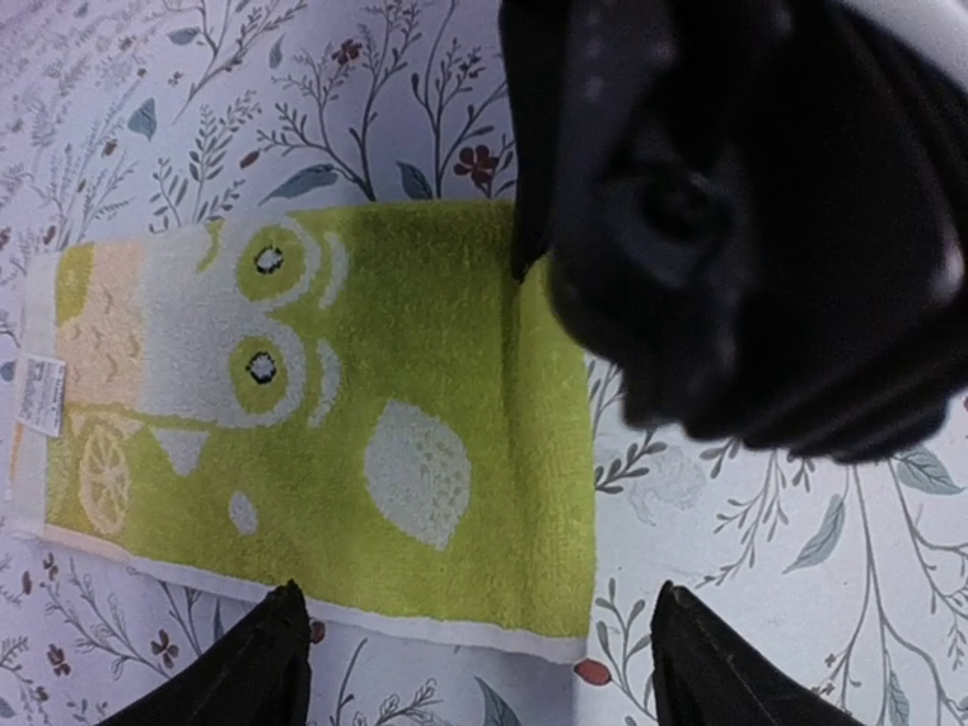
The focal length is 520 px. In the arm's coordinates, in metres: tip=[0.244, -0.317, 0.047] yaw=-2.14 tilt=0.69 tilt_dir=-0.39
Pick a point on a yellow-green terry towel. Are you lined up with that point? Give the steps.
Yellow-green terry towel: at (327, 400)
Where the gripper would land if it went straight down: (503, 579)
Offset right in the picture ≈ -0.052 m
Offset up in the picture ≈ 0.050 m
Picture right, in the arm's axes = (cos(yaw), sin(yaw)) = (cos(-2.14), sin(-2.14)) = (-0.539, -0.842)
Picture up, in the arm's axes = (-sin(yaw), cos(yaw)) = (0.842, -0.539)
Move = offset right × picture right + offset up × picture up = -0.052 × (-0.539, -0.842) + 0.050 × (0.842, -0.539) = (0.070, 0.017) m
Goal = tip + move = (0.244, -0.317) + (0.070, 0.017) = (0.314, -0.300) m
Length of the move = √(0.070² + 0.017²) = 0.072 m
Lined up (within 0.02 m)? 0.072 ≥ 0.02, so no
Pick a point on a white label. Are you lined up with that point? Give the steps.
White label: at (41, 389)
Where the gripper would land if it went straight down: (503, 579)
Offset right in the picture ≈ -0.203 m
Offset up in the picture ≈ 0.054 m
Picture right, in the arm's axes = (cos(yaw), sin(yaw)) = (cos(-2.14), sin(-2.14)) = (-0.539, -0.842)
Picture up, in the arm's axes = (-sin(yaw), cos(yaw)) = (0.842, -0.539)
Move = offset right × picture right + offset up × picture up = -0.203 × (-0.539, -0.842) + 0.054 × (0.842, -0.539) = (0.155, 0.142) m
Goal = tip + move = (0.244, -0.317) + (0.155, 0.142) = (0.399, -0.175) m
Length of the move = √(0.155² + 0.142²) = 0.210 m
Lined up (within 0.02 m)? 0.210 ≥ 0.02, so no
